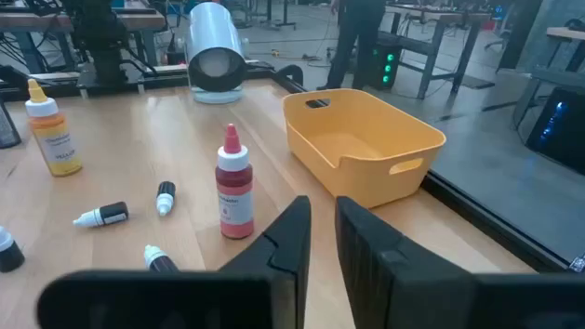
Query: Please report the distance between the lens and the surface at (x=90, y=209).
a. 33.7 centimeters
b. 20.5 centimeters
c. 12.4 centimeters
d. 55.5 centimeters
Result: a.
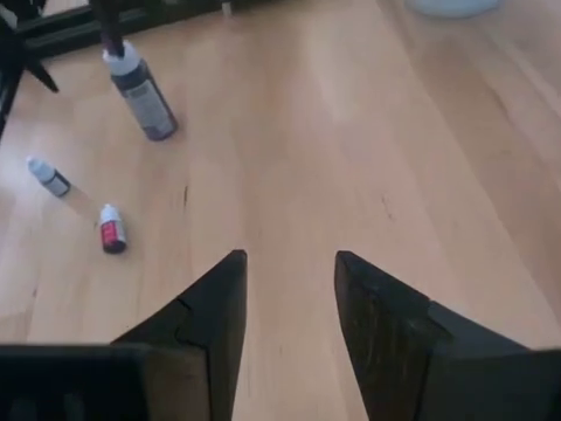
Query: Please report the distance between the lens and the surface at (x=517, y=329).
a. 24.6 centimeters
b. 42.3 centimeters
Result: a.
